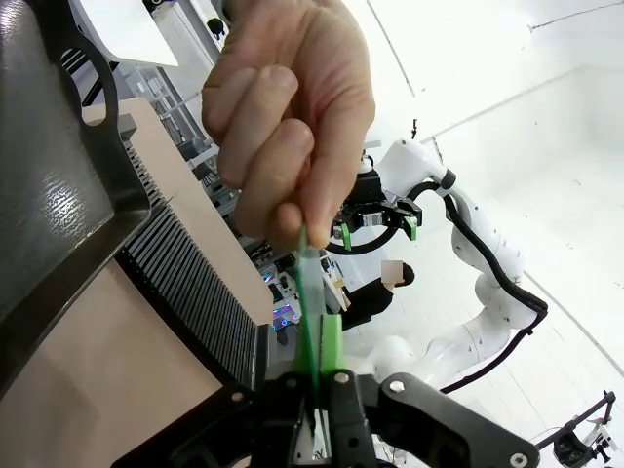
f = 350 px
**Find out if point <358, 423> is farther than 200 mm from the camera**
nope

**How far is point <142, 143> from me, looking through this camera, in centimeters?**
The depth is 56.4 cm.

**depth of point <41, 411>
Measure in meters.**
It's roughly 0.191 m from the lens.

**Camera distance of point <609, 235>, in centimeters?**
302.7 cm.

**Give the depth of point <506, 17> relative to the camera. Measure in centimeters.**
Looks like 336.0 cm.

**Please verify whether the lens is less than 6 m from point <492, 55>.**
yep

